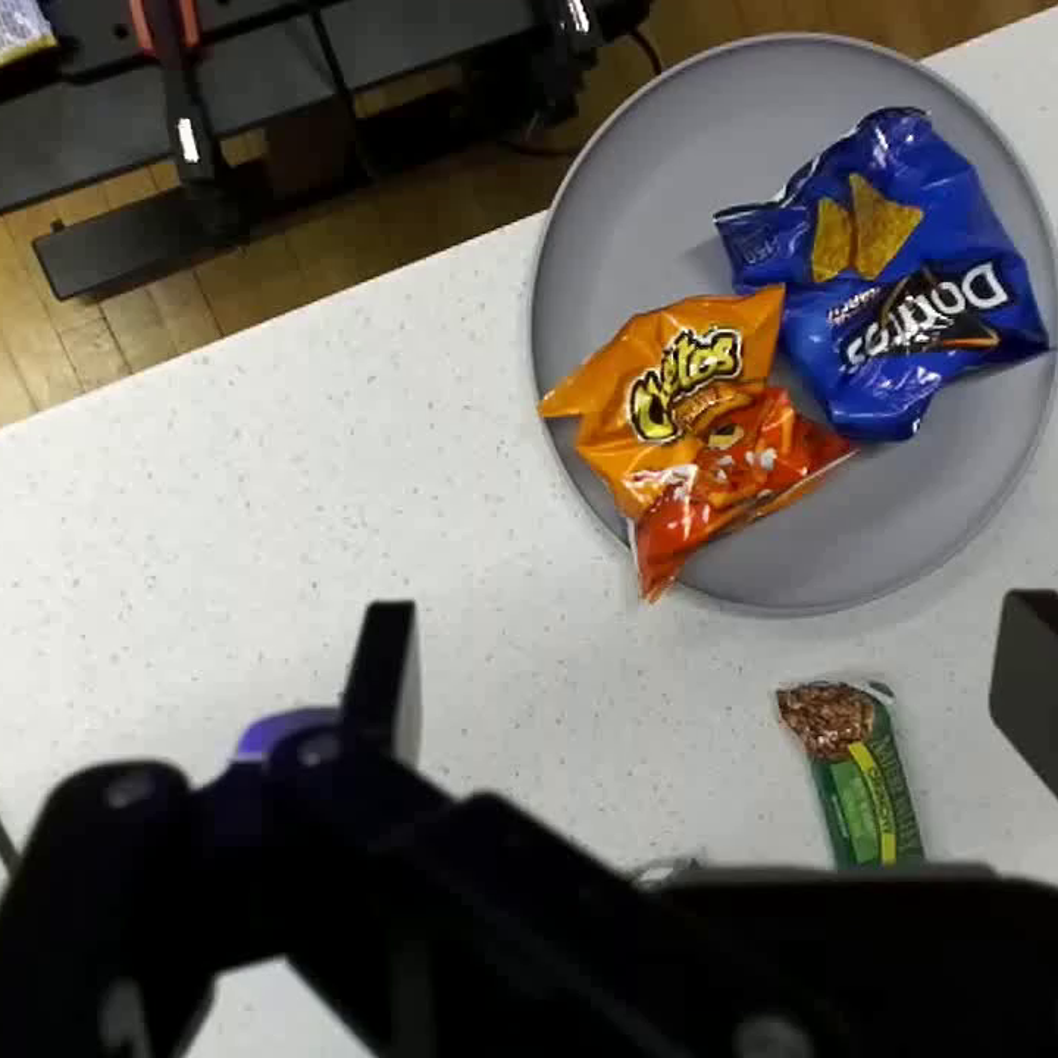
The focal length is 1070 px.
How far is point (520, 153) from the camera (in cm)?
135.8
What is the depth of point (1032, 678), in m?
0.148
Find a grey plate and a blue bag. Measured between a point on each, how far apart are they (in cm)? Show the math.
Grey plate: pixel (695, 152), depth: about 49.5 cm
Blue bag: pixel (879, 240), depth: about 47.4 cm
Offset across the image: about 9.0 cm
Depth offset = 49.5 - 47.4 = 2.1 cm
Distance = sqrt(offset across the image^2 + depth offset^2) = sqrt(9.0^2 + 2.1^2) = 9.2 cm
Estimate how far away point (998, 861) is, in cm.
56.3
